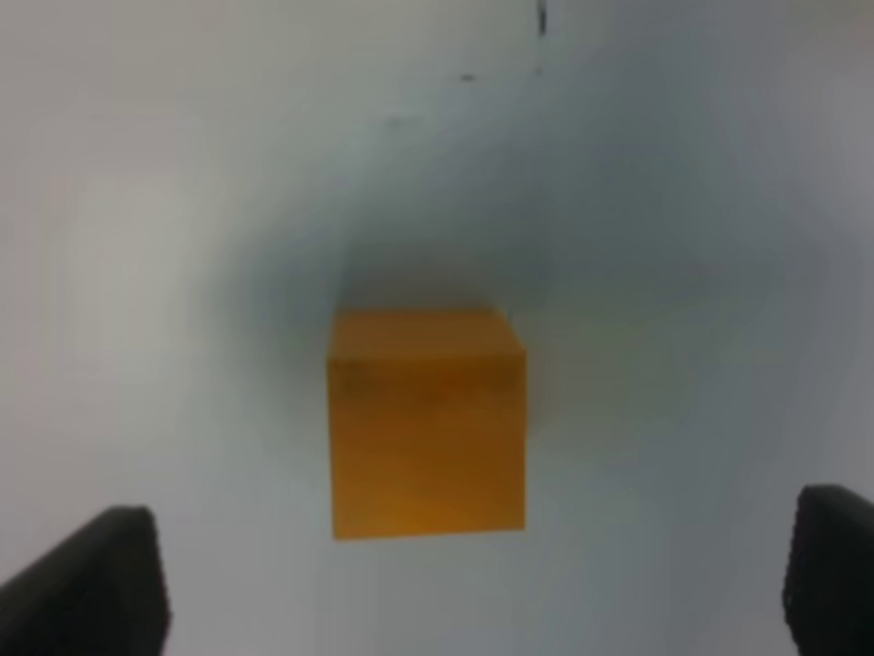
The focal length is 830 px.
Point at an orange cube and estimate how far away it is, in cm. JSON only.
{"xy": [426, 386], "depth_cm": 16.4}
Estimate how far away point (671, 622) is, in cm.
22.3
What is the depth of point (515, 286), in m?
0.20
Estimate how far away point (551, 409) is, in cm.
20.8
